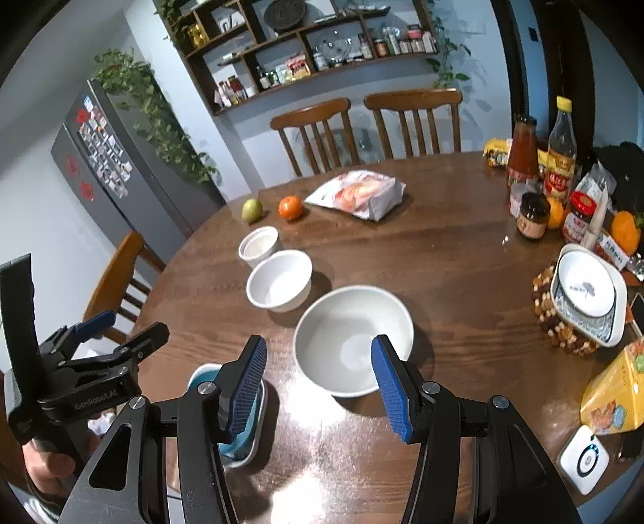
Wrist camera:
Out of the surface at (215, 427) and the wide bowl at (353, 339), which one is the farther away? wide bowl at (353, 339)
Could you estimate how far the surface at (467, 162) is from the camera? Report lengths in inches. 21.1
hey which is further back, the surface at (357, 213) or the surface at (235, 82) surface at (235, 82)
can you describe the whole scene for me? a dark wooden dining table has white bowls, some fruit, a plastic packet and a cluster of bottles and jars on it, with wooden chairs around it. black robot grippers with blue pads reach in from the near side. behind the table there's a grey fridge, wall shelves and some trailing green plants.
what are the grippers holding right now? they aren't holding anything, the jaws are open and empty.
Q: distance between the wide bowl at (353, 339) and the surface at (358, 191)? Report lengths in inches. 11.7
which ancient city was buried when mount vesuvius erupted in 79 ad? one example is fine pompeii
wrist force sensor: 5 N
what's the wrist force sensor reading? 5 N
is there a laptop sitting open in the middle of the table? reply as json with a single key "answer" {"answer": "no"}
